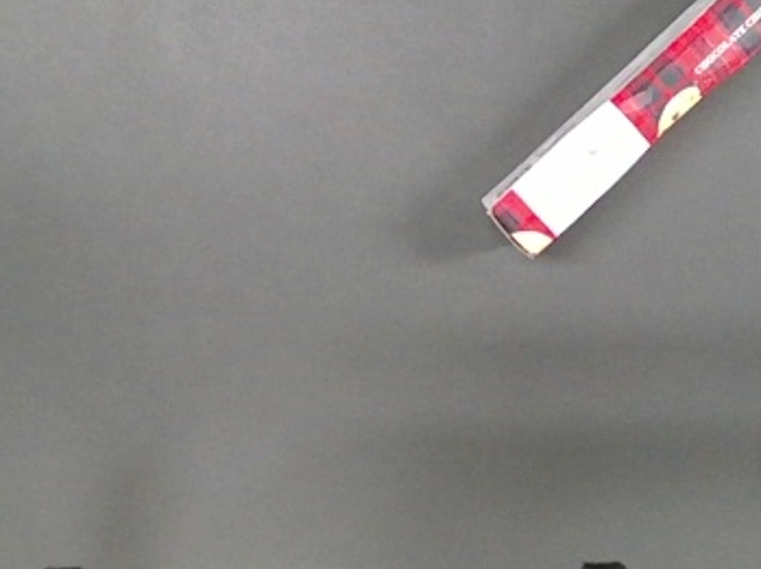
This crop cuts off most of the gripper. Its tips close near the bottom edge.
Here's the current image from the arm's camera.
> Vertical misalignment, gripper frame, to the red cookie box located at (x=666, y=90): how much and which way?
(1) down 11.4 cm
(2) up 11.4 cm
2
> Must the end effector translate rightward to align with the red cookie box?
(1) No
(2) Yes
2
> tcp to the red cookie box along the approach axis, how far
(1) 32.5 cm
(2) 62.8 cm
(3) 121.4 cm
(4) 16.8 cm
1
